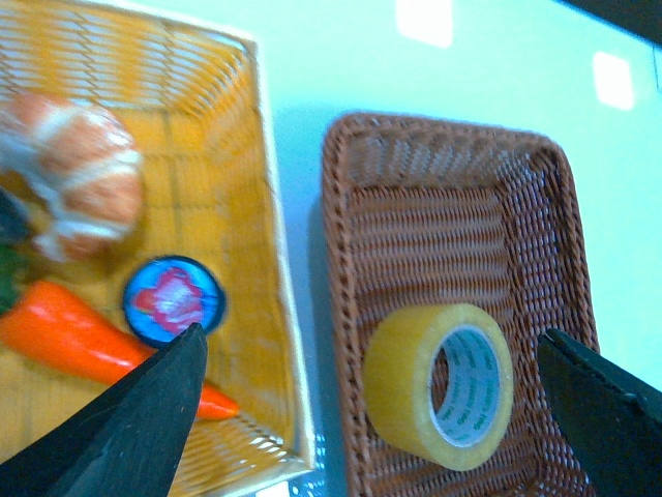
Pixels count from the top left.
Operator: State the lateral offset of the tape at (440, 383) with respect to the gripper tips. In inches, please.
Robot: Roughly 3.3 inches to the right.
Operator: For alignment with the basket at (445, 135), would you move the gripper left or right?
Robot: I'm going with right.
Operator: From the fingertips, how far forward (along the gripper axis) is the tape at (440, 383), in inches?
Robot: About 6.6 inches along the axis.
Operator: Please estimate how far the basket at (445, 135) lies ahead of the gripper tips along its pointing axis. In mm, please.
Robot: About 250 millimeters.
